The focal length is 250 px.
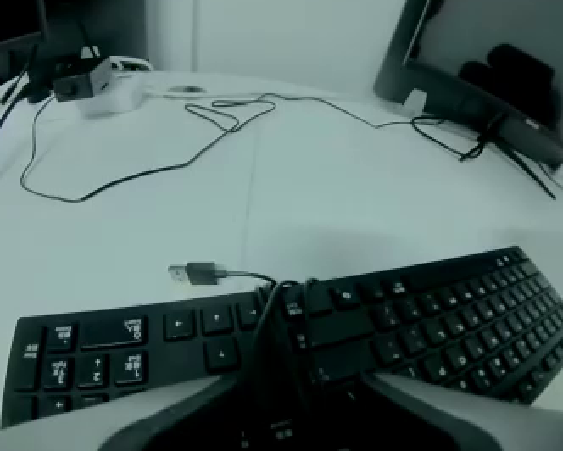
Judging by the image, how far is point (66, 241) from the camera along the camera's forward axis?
16.8cm

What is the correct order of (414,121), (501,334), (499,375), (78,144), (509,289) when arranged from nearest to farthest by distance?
(499,375), (501,334), (509,289), (78,144), (414,121)

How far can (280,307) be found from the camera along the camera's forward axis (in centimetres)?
13.6

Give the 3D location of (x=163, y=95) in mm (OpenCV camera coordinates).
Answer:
(-180, -200, 355)

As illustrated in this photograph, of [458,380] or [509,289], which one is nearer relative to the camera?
[458,380]

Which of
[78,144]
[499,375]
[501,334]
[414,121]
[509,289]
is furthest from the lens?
[414,121]

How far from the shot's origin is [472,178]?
14.00 inches

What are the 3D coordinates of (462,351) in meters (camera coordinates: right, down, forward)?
(0.115, 0.079, 0.129)

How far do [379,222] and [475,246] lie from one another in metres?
0.126

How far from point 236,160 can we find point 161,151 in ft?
0.267

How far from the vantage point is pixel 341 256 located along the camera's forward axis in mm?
202

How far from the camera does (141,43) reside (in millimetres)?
393

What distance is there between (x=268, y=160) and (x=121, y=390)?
24.2 centimetres

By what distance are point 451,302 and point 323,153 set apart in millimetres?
221

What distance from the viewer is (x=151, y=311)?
12.5 cm

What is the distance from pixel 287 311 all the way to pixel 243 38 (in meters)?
0.557

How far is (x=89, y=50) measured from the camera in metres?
0.375

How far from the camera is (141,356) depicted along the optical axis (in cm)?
10.7

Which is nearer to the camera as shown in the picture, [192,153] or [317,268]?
[317,268]

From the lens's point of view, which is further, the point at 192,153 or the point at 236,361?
the point at 192,153

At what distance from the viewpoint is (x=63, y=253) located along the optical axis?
6.33 inches

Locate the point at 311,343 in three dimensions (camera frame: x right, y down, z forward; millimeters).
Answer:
(15, 61, 123)

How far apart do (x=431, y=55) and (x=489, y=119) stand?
0.274 meters
